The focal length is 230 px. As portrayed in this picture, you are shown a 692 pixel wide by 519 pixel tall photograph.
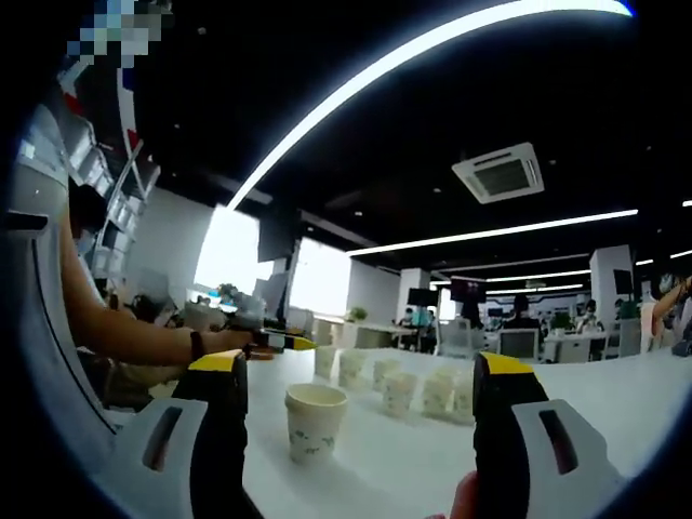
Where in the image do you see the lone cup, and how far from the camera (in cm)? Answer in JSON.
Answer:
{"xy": [314, 424], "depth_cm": 18.5}

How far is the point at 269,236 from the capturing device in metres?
1.24

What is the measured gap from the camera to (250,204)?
4.62 metres

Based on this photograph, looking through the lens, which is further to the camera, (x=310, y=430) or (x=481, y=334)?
(x=481, y=334)

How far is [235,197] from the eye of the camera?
3.79m

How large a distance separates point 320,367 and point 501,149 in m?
2.28

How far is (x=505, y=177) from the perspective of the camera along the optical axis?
205.2cm

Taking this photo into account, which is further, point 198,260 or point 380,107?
point 198,260

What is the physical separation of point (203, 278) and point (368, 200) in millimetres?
3721

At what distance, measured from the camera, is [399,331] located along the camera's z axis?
12.778 feet

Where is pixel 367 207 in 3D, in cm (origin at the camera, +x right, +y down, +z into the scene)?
(18.9, -80.7, 402.5)

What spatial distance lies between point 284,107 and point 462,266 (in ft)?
18.70

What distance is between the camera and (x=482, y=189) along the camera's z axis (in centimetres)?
238.3

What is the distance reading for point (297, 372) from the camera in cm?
58.1

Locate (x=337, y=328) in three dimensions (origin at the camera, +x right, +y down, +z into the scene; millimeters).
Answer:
(-404, 1652, 4794)

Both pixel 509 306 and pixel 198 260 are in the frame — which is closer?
pixel 198 260

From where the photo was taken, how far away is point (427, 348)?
13.470ft

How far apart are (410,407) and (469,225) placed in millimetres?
4045
